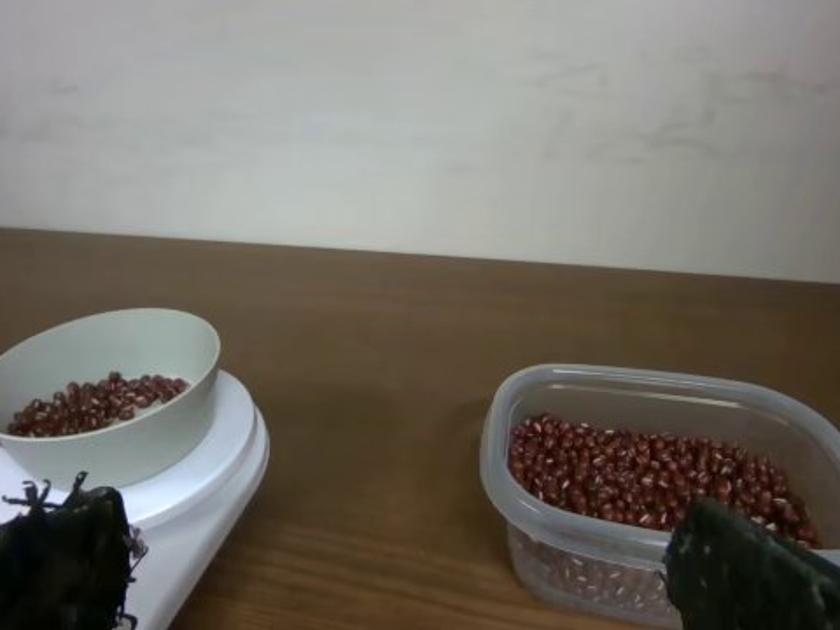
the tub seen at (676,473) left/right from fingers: 13 centimeters to the right
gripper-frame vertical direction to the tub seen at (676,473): Down
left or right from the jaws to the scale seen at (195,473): Left
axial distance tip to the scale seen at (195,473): 16 centimeters
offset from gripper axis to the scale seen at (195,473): 11 centimeters to the left and 12 centimeters down
